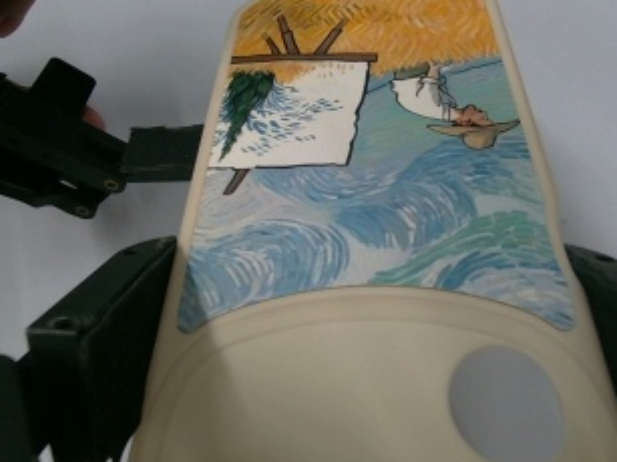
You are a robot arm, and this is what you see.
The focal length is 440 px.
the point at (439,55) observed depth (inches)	4
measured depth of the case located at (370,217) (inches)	3
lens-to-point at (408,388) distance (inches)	3
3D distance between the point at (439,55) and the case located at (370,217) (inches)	2
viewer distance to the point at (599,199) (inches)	7
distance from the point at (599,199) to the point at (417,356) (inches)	6
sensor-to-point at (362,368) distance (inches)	3
